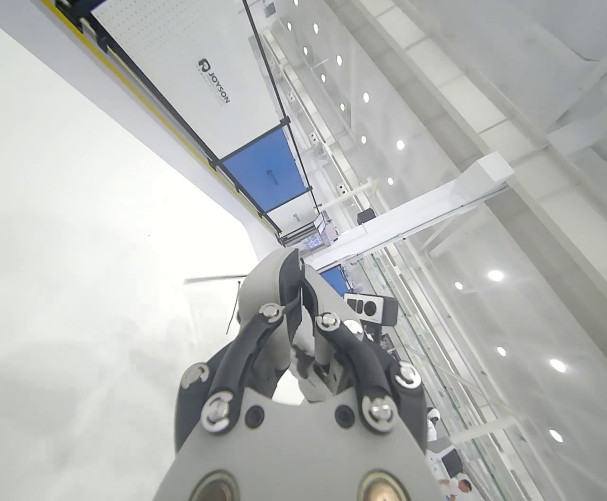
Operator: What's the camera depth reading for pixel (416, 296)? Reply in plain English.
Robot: About 478 centimeters from the camera.
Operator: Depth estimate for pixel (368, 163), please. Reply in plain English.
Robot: Its depth is about 481 centimeters.
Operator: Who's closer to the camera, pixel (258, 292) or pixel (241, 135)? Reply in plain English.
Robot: Pixel (258, 292) is the nearer one.
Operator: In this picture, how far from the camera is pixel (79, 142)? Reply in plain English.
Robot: Somewhere near 27 centimeters.
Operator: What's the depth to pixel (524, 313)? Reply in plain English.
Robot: 291 centimeters or so.
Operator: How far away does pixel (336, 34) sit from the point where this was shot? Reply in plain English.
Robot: Looks like 408 centimeters.
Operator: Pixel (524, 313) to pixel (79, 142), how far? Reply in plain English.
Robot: Best guess: 443 centimeters.
